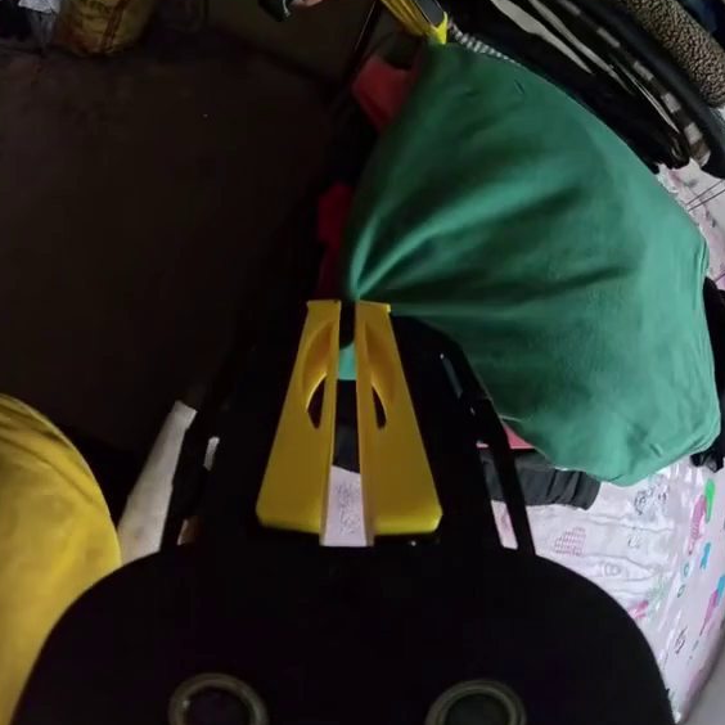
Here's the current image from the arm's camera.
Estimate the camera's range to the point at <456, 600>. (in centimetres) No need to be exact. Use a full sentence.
The point at <456, 600> sits 5 centimetres from the camera.
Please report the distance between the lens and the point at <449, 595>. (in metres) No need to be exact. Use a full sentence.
The camera is separated from the point at <449, 595> by 0.05 metres.
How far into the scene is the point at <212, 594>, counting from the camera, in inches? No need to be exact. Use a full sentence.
Relative to the camera, the point at <212, 594> sits at a depth of 2 inches.
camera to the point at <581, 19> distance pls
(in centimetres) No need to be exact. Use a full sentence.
The camera sees the point at <581, 19> at a depth of 26 centimetres.
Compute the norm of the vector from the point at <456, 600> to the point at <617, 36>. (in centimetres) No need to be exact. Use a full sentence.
distance from the point at <456, 600> to the point at <617, 36> is roughly 56 centimetres
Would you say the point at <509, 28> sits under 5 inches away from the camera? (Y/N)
N
